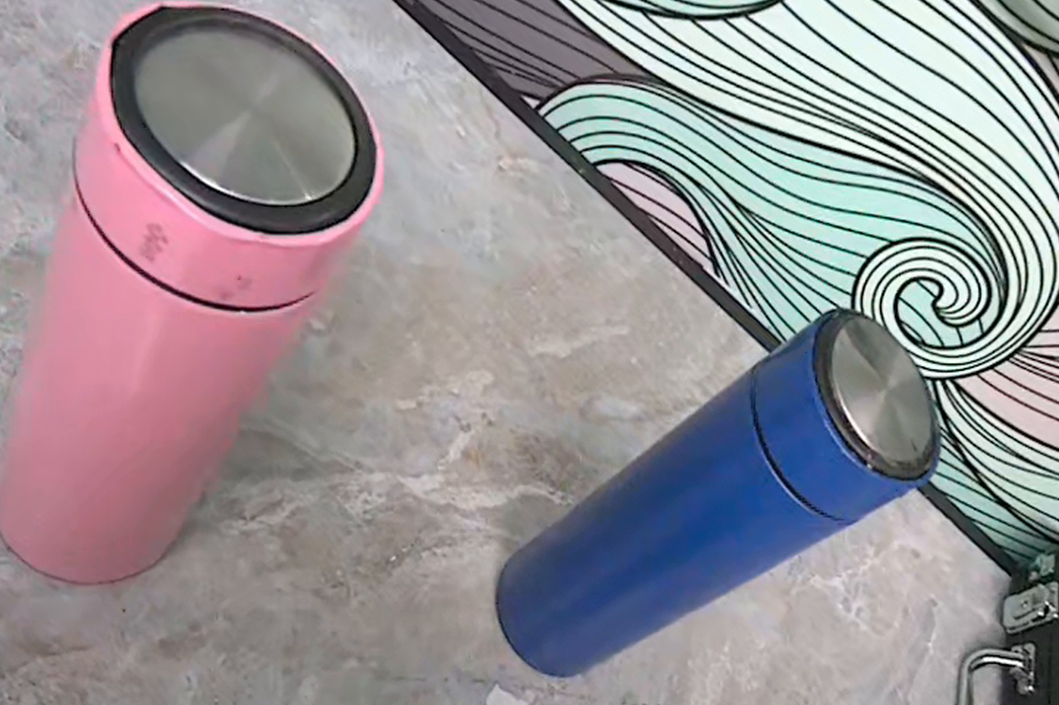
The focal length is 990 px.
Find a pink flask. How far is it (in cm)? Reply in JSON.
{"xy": [225, 154], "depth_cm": 22.2}
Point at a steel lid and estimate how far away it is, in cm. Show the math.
Pixel: (880, 405)
Edges: (833, 328), (924, 471)
Apparent size = √((924 - 833)² + (471 - 328)²) = 169 px
Real size ≈ 5.5 cm
Depth = focal length × real size / apparent size = 990 × 5.5 / 169 = 32.2 cm
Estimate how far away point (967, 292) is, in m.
0.659
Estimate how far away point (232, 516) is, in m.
0.415
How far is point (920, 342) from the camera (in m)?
0.693
